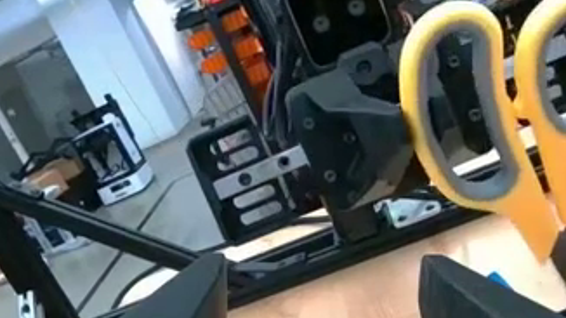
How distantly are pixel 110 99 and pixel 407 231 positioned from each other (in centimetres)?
502.4

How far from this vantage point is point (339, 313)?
51.0 cm

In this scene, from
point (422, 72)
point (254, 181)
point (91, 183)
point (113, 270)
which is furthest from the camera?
point (91, 183)

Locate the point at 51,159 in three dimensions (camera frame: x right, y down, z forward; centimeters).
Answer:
(-218.2, 0.2, 519.1)

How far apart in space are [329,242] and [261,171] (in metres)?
0.370

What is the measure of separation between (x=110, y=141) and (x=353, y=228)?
501.6 centimetres

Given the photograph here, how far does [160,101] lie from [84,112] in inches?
28.16

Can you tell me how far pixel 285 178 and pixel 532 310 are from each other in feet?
0.609

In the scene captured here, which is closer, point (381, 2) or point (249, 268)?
point (381, 2)

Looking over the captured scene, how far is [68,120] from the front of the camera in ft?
17.040

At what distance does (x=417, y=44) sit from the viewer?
17.4 cm

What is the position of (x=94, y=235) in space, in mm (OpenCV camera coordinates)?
(-202, 82, 591)

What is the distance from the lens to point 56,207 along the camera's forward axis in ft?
1.916

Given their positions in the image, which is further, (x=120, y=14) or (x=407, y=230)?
(x=120, y=14)

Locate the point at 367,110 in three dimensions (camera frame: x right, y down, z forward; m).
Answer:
(0.030, -0.017, 0.202)

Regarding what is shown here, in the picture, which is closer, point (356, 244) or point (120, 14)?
point (356, 244)

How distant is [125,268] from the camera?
3.541 m

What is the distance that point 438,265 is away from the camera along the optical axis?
0.100m

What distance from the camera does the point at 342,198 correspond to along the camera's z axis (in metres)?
0.237

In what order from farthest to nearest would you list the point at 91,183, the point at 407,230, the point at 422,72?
the point at 91,183, the point at 407,230, the point at 422,72

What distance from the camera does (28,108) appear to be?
16.764 ft

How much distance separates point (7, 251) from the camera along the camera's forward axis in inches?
23.42

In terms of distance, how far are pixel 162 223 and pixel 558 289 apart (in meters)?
3.820
